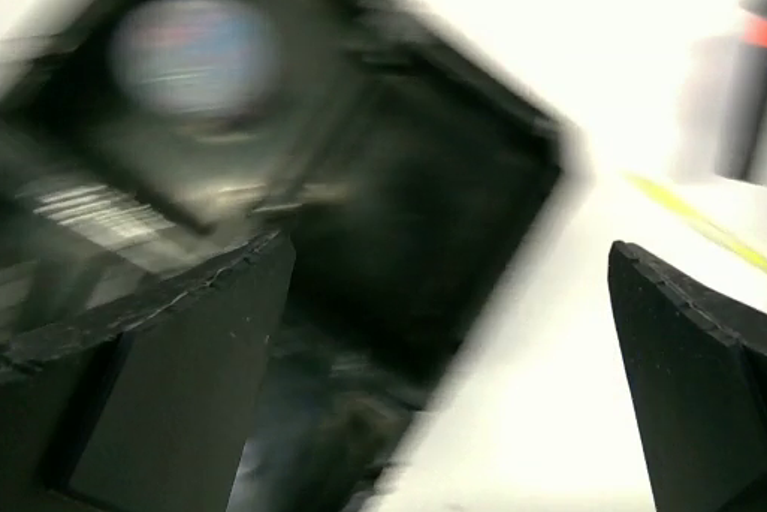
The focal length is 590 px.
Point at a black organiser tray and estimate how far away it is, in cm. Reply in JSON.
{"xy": [404, 171], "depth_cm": 36.0}
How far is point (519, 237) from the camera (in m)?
0.31
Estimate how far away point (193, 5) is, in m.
0.28
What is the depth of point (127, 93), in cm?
32.2
